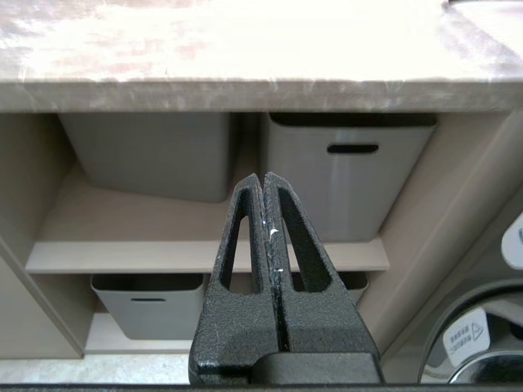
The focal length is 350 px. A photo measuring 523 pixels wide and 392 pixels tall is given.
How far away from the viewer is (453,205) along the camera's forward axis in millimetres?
537

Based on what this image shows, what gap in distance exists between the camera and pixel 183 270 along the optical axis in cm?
68.3

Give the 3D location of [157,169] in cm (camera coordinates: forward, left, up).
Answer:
(73.0, 22.1, 5.6)

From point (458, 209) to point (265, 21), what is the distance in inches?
15.02

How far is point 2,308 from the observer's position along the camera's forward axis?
0.718 m

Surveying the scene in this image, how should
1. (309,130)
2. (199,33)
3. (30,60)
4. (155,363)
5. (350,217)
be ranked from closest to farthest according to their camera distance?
(30,60) < (199,33) < (309,130) < (350,217) < (155,363)

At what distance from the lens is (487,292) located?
0.466m

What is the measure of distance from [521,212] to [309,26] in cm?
34.4

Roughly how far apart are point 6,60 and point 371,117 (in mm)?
474

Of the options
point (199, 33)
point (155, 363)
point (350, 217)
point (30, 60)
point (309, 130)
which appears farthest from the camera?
point (155, 363)

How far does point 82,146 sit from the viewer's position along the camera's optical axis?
2.295 feet

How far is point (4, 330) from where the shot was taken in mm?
789

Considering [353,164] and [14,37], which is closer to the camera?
[14,37]

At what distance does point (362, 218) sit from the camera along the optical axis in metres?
0.691

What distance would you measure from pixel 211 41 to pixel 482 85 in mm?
296

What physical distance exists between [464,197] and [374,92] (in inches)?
9.66

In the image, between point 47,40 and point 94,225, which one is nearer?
point 47,40

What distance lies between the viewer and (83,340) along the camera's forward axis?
0.920m

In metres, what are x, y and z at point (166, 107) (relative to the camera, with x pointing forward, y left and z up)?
(0.368, 0.101, 0.093)

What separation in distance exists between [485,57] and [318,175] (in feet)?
0.871

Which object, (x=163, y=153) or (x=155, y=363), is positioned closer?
(x=163, y=153)

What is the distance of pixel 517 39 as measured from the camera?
18.20 inches

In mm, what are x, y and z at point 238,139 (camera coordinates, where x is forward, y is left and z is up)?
(863, 59, 137)
